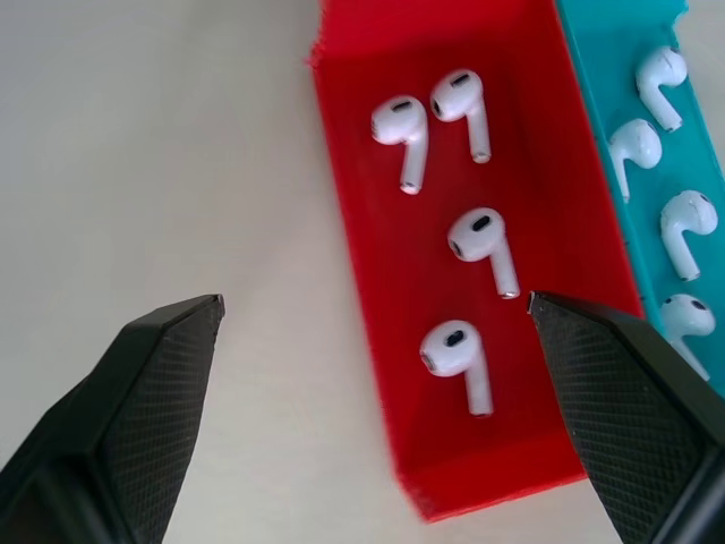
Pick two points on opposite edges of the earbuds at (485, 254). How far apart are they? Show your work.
Real span ~ 2.0 cm
Endpoints: (461, 260), (509, 250)
Apparent span = sqrt((509 - 461)**2 + (260 - 250)**2) = 49 px
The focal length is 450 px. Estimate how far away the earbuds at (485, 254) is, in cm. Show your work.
Distance from the camera = focal length * real span / apparent span = 450 * 2.0 / 49 = 18.4 cm
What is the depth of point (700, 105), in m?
0.206
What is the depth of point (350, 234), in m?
0.173
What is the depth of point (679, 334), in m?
0.183
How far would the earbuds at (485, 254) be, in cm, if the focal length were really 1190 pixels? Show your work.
Distance from the camera = focal length * real span / apparent span = 1190 * 2.0 / 49 = 48.6 cm
